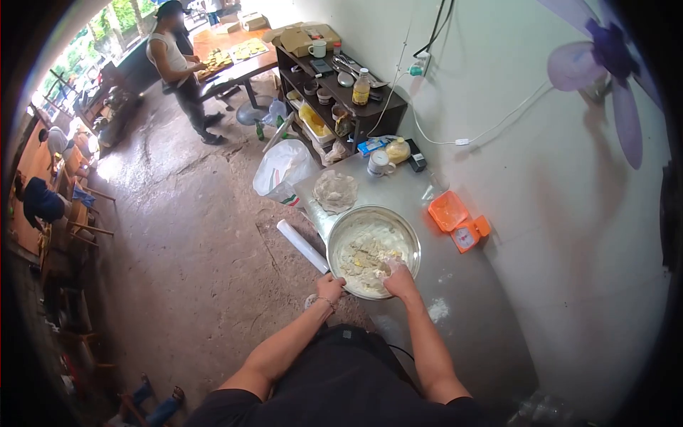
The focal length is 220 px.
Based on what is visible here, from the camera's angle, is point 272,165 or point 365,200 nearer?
point 365,200

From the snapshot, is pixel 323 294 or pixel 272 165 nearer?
pixel 323 294

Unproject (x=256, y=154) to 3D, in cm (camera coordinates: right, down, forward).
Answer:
(-79.7, -55.3, 186.7)

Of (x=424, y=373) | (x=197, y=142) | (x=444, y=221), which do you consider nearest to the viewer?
(x=424, y=373)

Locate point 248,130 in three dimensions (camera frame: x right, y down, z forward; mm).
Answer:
(-954, -853, 1977)

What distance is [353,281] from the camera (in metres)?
0.755

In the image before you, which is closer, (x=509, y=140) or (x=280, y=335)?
(x=280, y=335)

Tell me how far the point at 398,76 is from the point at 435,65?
0.748 ft

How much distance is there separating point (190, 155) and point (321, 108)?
1673mm

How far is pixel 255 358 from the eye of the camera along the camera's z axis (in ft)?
1.186

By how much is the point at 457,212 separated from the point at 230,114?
2375mm

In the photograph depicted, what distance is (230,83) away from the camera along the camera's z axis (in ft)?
4.928

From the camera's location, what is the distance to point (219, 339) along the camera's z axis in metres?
1.275

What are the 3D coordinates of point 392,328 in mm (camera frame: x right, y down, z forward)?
(199, 447, 762)

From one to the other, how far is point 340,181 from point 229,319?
1320 mm

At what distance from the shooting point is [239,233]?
5.219 ft

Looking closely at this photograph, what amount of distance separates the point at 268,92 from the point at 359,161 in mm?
1760

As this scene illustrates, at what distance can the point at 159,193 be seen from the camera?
167.6cm

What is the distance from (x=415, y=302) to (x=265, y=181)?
95.4 cm

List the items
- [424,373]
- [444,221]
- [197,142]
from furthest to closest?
[197,142] > [444,221] > [424,373]

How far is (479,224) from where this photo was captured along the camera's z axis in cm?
75.9

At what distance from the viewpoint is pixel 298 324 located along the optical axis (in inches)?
18.80

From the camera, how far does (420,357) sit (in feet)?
1.380
